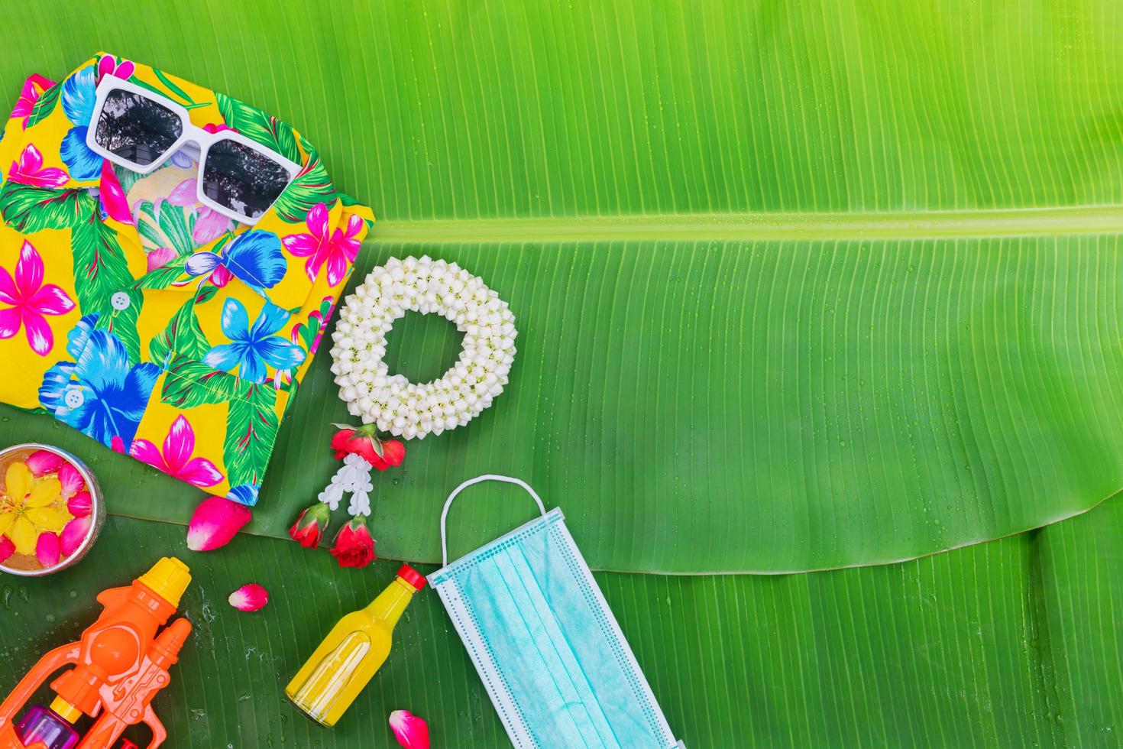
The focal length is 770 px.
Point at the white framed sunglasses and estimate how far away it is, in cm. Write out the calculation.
Position in the image: (169, 131)
Edge pixels: (95, 105), (281, 192)
Span in the image = sqrt((281 - 95)**2 + (192 - 105)**2) = 205 px
True span ~ 13.2 cm
Distance from the camera = focal length * true span / span in the image = 770 * 13.2 / 205 = 49.6 cm
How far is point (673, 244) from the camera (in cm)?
51.1
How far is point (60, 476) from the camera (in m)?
0.504
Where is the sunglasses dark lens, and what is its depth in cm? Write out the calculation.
Position in the image: (243, 179)
Edge pixels: (205, 160), (279, 196)
Span in the image = sqrt((279 - 205)**2 + (196 - 160)**2) = 82 px
True span ~ 5.3 cm
Distance from the camera = focal length * true span / span in the image = 770 * 5.3 / 82 = 49.8 cm
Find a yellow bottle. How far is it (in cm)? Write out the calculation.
Position in the image: (351, 653)
Edge pixels: (305, 712), (417, 572)
Span in the image = sqrt((417 - 305)**2 + (712 - 572)**2) = 179 px
True span ~ 11.7 cm
Distance from the camera = focal length * true span / span in the image = 770 * 11.7 / 179 = 50.3 cm
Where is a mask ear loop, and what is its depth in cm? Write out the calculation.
Position in the image: (464, 487)
Edge pixels: (440, 529), (519, 478)
Span in the image = sqrt((519 - 440)**2 + (529 - 478)**2) = 94 px
True span ~ 6.2 cm
Distance from the camera = focal length * true span / span in the image = 770 * 6.2 / 94 = 50.8 cm
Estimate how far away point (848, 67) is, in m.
0.503
